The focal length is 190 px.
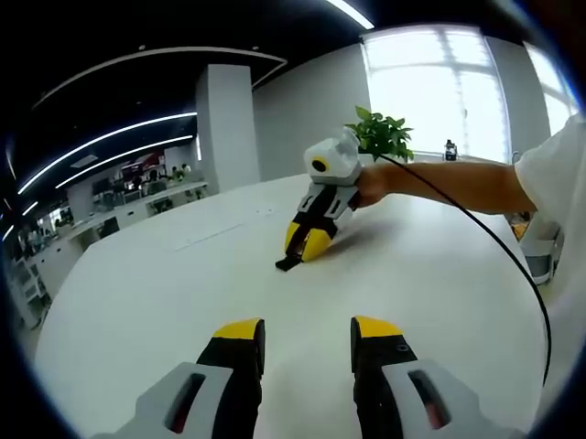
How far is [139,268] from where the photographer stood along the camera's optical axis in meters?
0.264

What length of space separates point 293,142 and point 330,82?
1214mm

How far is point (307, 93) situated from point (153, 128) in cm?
397.4

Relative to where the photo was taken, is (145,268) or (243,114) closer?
(145,268)

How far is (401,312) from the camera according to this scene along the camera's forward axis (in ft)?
0.492

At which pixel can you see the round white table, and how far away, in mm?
(183, 274), 242 mm

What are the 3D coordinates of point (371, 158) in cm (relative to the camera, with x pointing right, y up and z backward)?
(32.2, 32.0, -80.7)

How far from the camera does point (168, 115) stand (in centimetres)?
295.5

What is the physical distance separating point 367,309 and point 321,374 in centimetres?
7.7

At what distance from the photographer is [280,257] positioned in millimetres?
270

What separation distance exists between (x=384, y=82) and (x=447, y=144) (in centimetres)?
161.5

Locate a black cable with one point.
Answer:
[499, 242]

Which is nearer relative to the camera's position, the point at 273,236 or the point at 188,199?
the point at 273,236

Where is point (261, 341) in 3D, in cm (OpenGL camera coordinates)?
(-2.0, -5.8, -8.6)

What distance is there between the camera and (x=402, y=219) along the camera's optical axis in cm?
36.3

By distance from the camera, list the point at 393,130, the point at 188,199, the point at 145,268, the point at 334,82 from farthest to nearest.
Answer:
the point at 188,199 > the point at 334,82 > the point at 393,130 > the point at 145,268

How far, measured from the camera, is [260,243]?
1.051 ft

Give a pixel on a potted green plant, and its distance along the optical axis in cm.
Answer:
(383, 134), 75.6 cm

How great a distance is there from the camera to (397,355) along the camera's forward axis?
0.063 metres

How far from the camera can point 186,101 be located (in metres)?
2.862
